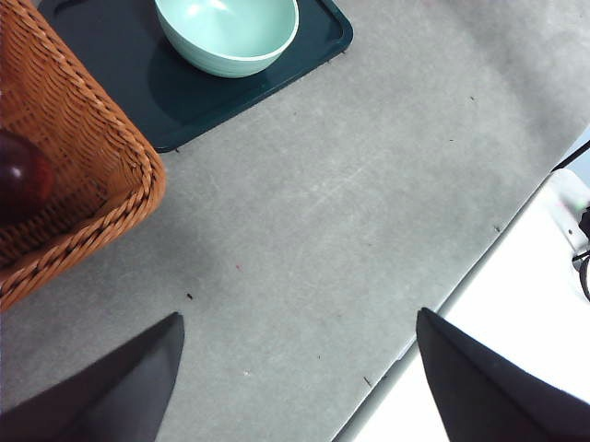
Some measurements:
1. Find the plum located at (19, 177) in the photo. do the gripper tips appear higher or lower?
lower
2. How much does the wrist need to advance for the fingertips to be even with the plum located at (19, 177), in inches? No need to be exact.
roughly 5 inches
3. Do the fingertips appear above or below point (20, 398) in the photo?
above
